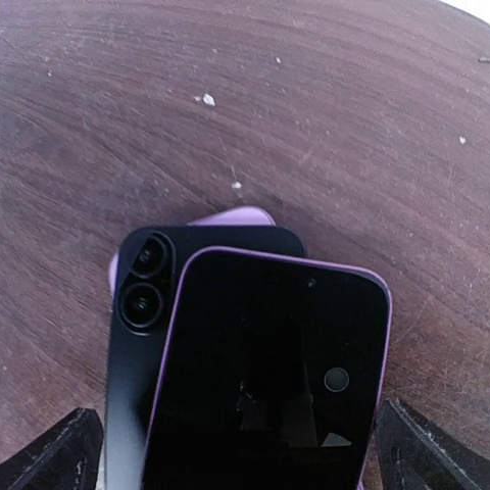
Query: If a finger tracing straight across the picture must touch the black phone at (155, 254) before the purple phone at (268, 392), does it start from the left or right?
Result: left
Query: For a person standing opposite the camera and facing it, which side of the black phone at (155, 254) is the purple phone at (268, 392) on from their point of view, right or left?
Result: left
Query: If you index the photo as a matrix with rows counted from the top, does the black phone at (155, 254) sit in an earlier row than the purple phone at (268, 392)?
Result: yes
